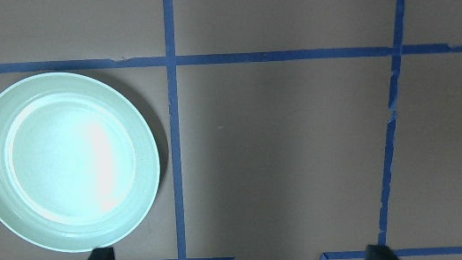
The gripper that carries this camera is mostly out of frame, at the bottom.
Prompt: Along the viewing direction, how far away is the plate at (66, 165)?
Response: The plate at (66, 165) sits about 464 mm away.

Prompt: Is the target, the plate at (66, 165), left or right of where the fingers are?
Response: Left!

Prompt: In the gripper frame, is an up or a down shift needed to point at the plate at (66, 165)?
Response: It's down.

